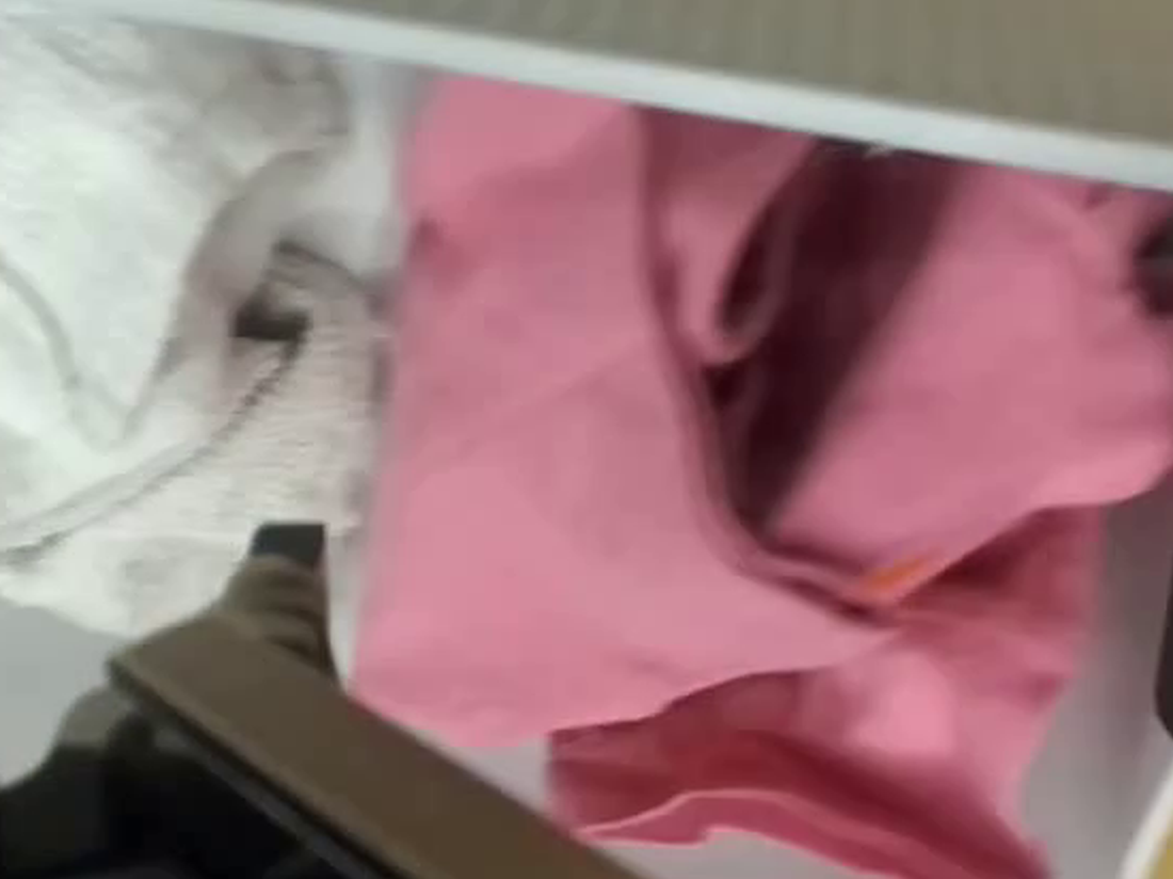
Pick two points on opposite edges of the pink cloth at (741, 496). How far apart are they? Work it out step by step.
True size ≈ 13.6 cm
Opposite edges: (389, 437), (1095, 557)
Size in the image = √((1095 - 389)² + (557 - 437)²) = 716 px
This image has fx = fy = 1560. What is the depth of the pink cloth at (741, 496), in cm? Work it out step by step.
Depth = focal length × true size / size in the image = 1560 × 13.6 / 716 = 29.6 cm
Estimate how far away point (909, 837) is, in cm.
32.1
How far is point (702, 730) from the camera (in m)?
0.320
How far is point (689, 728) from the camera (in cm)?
32.0
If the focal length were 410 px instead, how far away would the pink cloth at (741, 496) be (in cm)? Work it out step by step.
Depth = focal length × true size / size in the image = 410 × 13.6 / 716 = 7.8 cm
